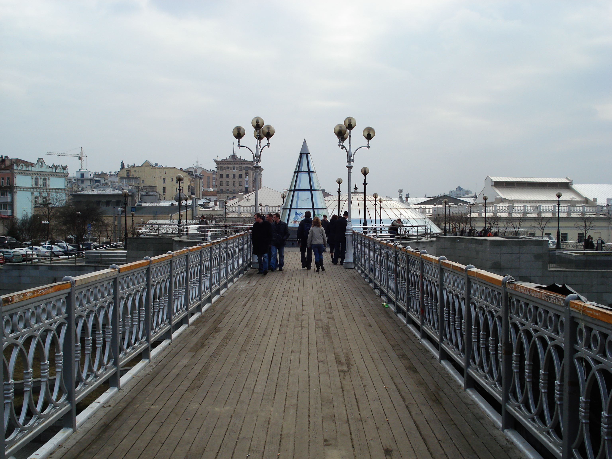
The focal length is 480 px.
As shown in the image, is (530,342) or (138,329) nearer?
(530,342)

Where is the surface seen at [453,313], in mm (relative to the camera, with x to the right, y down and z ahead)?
(1564, 887, 5070)

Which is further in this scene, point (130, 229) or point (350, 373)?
point (130, 229)

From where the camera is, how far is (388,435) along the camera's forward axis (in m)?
3.61

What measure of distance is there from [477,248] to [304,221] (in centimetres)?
920

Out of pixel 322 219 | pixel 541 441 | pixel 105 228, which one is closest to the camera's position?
pixel 541 441

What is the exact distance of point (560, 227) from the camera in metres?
60.6

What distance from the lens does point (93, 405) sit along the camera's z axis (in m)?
4.09

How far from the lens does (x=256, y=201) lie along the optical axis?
650 inches

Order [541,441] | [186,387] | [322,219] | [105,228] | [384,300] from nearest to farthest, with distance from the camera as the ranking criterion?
[541,441], [186,387], [384,300], [322,219], [105,228]

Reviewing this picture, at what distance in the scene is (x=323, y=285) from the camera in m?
11.4

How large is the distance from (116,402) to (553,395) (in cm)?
357

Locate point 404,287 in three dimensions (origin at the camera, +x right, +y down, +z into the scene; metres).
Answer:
(1.55, 0.92, 7.54)

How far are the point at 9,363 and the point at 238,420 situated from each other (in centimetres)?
175

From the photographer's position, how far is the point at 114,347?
440 centimetres

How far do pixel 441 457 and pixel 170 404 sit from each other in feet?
7.56

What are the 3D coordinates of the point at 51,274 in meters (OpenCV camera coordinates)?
(-14.80, 2.59, 27.80)

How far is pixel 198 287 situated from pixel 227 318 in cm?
74

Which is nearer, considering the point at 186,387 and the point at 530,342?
the point at 530,342

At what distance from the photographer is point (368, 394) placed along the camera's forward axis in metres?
4.46

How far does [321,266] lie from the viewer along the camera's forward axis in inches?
547

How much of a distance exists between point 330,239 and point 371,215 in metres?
33.4

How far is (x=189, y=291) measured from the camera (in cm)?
732
